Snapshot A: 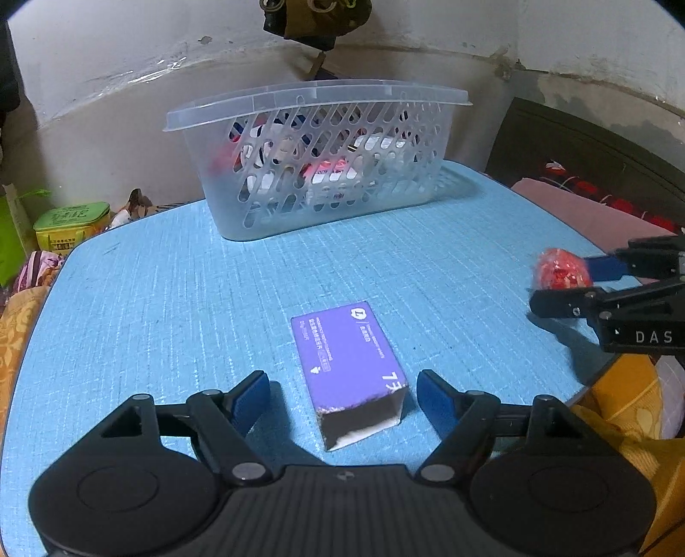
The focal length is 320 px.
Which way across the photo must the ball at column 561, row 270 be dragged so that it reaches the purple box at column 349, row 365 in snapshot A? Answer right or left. Left.
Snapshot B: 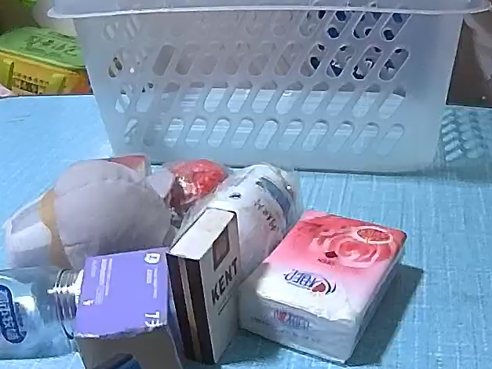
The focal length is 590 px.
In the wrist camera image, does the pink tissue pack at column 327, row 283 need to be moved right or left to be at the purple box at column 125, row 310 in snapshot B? Left.
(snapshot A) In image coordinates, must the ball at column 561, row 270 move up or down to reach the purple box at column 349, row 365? Down.
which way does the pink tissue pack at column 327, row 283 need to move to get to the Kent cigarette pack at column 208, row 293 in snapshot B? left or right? Left.
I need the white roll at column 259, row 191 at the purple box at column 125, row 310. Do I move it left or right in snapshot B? Left.
